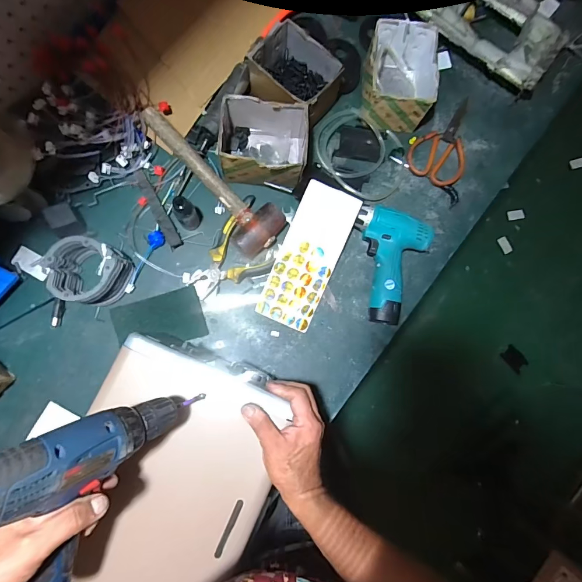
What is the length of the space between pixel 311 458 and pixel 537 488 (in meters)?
1.290

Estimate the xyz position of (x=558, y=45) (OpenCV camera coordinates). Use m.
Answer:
(0.484, -0.444, 0.651)

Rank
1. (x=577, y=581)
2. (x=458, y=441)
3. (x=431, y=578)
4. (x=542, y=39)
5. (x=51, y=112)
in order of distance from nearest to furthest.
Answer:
(x=431, y=578) < (x=51, y=112) < (x=542, y=39) < (x=577, y=581) < (x=458, y=441)

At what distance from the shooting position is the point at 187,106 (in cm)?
64.5

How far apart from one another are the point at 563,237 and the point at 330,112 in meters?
1.318

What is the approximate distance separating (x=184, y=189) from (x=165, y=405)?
1.308 ft

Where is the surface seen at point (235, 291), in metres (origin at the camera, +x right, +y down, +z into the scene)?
(-0.097, 0.002, 0.632)

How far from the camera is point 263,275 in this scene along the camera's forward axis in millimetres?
634

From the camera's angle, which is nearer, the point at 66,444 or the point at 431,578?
the point at 66,444

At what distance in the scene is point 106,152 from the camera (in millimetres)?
648

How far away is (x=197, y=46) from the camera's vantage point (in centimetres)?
62.2

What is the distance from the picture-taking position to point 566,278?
1.486 metres

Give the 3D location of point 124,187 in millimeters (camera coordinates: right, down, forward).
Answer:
(-296, -184, 640)

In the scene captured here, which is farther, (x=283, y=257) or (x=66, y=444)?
(x=283, y=257)

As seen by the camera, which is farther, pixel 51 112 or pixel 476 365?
pixel 476 365

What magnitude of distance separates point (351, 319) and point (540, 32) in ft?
2.034

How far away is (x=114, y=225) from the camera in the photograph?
63.3 centimetres

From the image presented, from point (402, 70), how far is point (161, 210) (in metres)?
0.523

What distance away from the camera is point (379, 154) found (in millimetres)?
670

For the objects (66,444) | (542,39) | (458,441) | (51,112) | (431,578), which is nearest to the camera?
(66,444)

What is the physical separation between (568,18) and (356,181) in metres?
0.546

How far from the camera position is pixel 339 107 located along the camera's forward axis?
68.2 cm

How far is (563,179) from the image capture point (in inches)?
56.57
